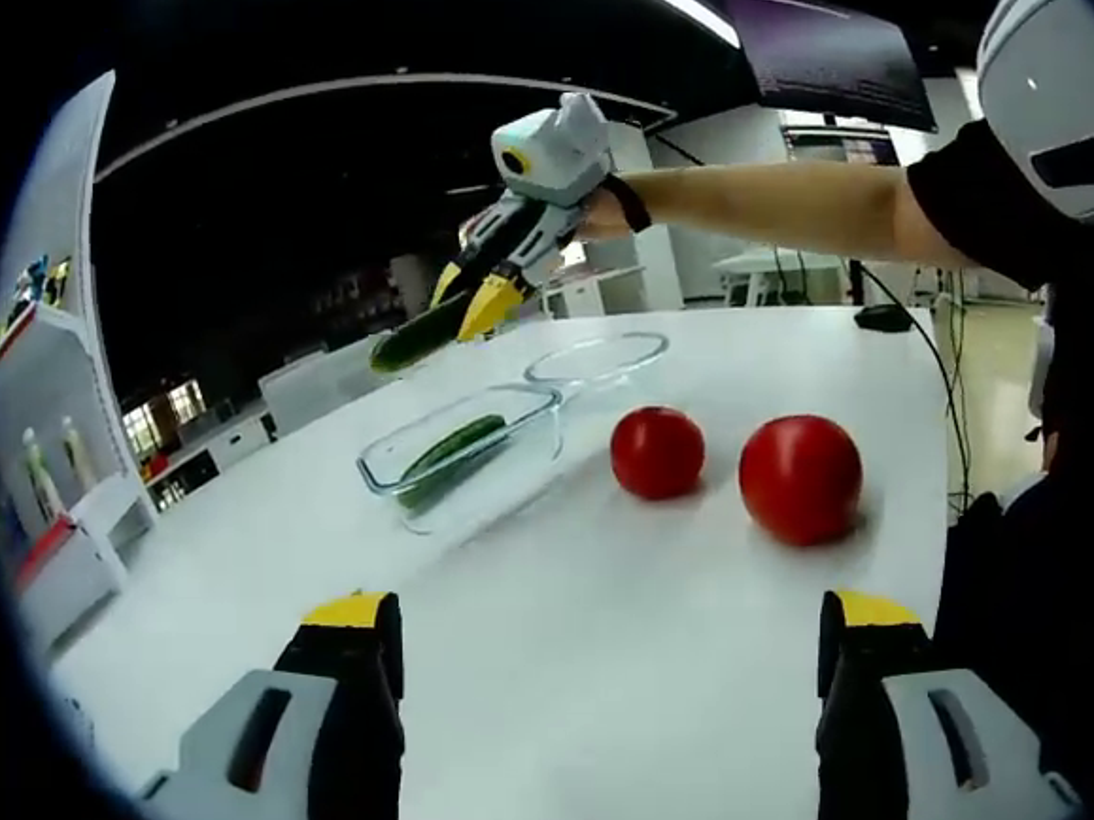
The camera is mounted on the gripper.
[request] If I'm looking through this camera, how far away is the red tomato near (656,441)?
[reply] Estimated at 26.3 cm.
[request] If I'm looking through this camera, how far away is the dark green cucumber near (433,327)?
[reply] Estimated at 27.6 cm.
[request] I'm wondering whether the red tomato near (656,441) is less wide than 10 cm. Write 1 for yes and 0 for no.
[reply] 1
